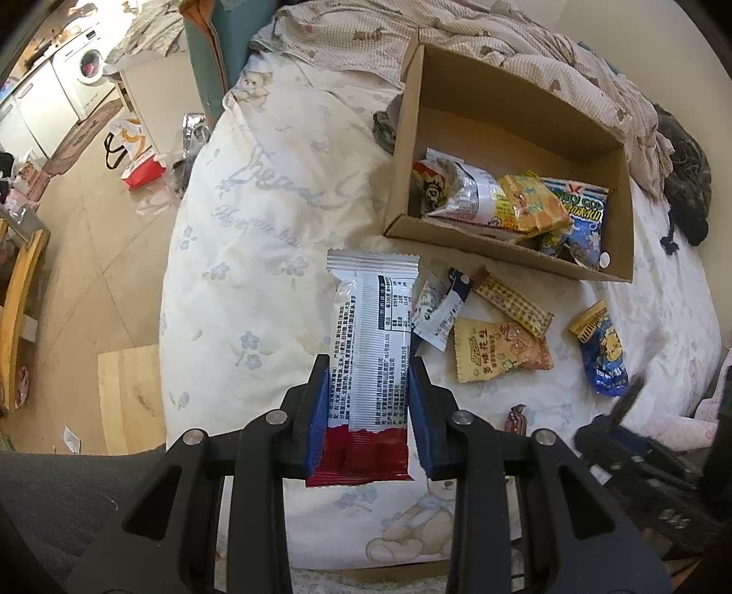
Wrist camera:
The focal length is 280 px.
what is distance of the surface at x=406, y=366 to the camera It's 4.2 inches away.
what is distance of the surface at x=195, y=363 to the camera It's 7.9 inches away.
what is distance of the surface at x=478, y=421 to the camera It's 2.9 inches away.
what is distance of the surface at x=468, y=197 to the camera It's 7.8 inches away.
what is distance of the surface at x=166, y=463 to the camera It's 1.9 inches away.
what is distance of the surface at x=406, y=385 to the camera It's 4.1 inches away.
